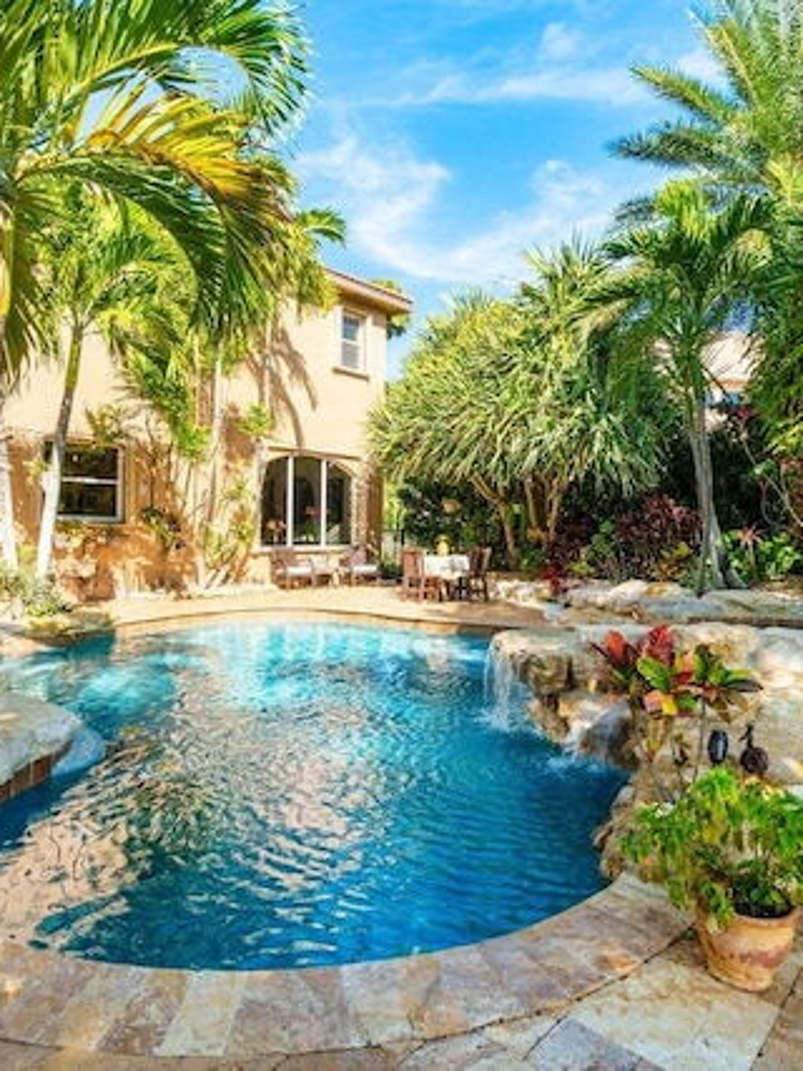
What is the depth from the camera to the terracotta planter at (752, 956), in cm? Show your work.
Edges: (693, 926), (798, 926)
True size across the view ≈ 34.0 cm
Size in the image = 798 - 693 = 105 px
Focal length ≈ 740 px
Distance from the camera = focal length · true size / size in the image = 740 · 34.0 / 105 = 239.6 cm
